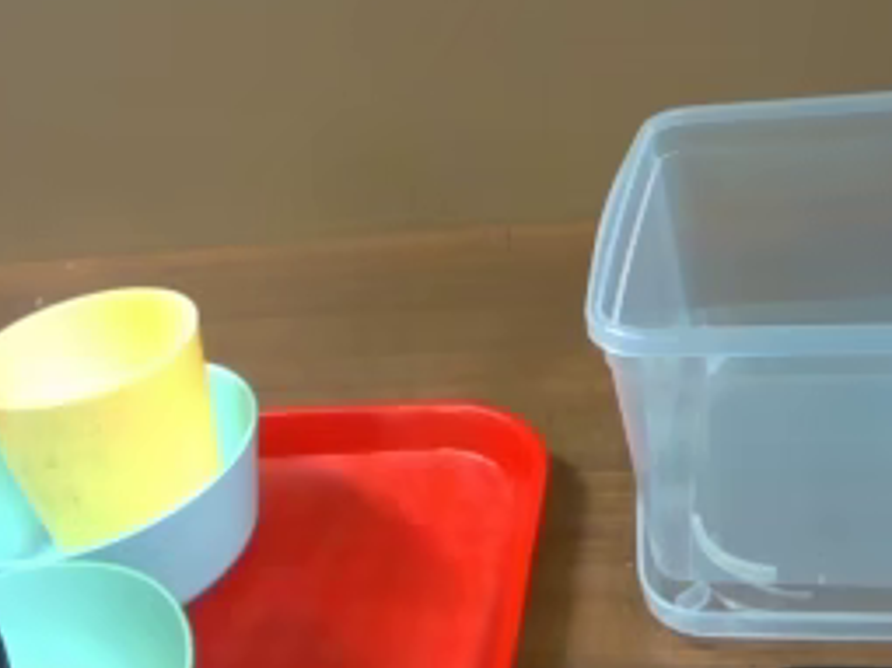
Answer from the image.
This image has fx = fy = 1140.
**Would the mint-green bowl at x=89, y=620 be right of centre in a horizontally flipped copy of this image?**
Yes.

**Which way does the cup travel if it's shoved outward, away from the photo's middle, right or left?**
Left.

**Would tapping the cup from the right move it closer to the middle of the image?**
No.

